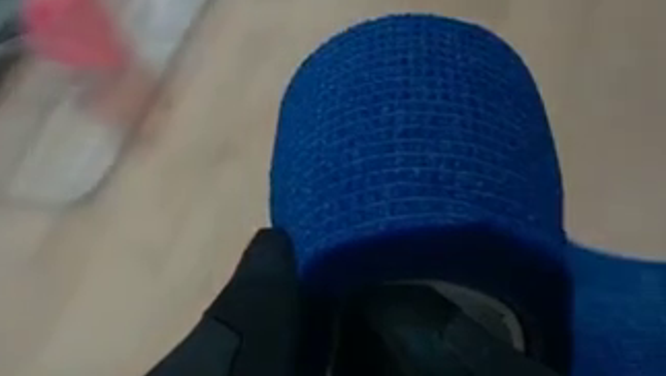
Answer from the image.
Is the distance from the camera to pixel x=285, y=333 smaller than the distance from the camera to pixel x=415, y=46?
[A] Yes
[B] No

A

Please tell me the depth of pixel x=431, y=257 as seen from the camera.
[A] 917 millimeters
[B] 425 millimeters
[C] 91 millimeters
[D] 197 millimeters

C

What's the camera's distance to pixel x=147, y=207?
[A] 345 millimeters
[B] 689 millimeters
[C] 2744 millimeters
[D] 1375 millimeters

A

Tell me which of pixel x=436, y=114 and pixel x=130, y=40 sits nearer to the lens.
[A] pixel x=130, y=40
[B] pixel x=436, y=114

B

